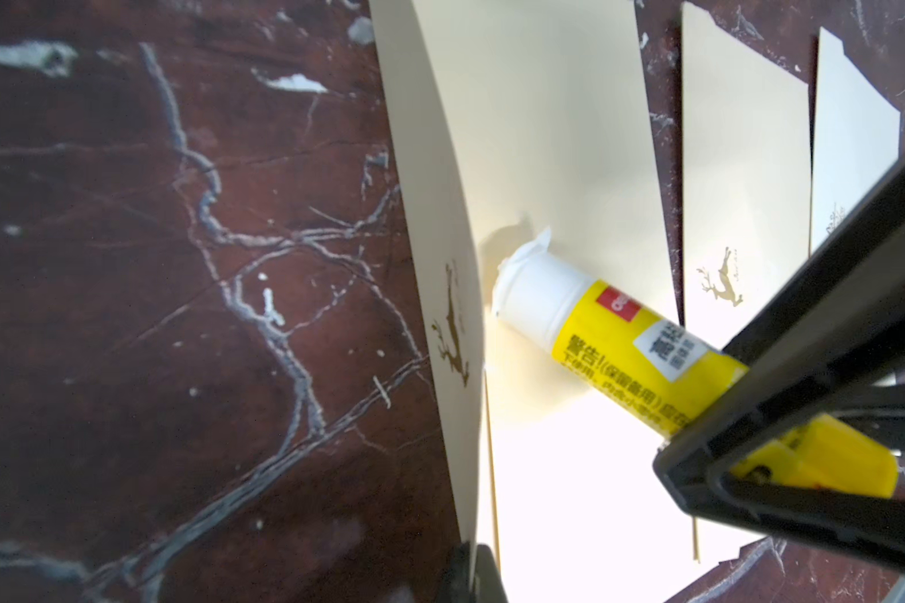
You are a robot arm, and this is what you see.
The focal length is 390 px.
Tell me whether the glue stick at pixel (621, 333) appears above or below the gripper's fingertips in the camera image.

above

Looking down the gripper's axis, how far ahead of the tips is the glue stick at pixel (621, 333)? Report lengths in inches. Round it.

1 in

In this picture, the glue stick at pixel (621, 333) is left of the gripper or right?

right

